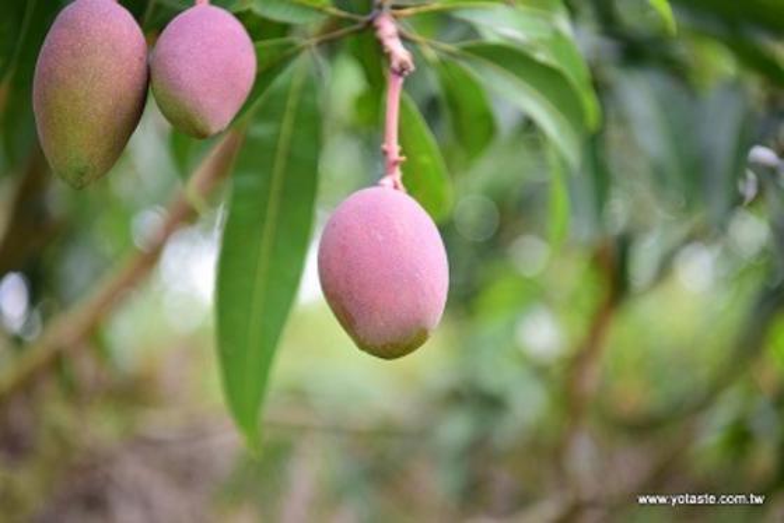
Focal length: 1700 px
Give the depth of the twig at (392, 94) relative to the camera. ~90.6 cm
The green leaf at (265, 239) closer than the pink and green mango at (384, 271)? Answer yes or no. no
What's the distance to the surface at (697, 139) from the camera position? ~138.3 cm
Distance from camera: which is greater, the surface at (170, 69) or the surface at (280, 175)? the surface at (280, 175)
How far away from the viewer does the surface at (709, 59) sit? ~155.0 cm
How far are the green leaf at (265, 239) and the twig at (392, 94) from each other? ~26.7 cm
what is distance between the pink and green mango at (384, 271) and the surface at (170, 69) ~14.7 cm
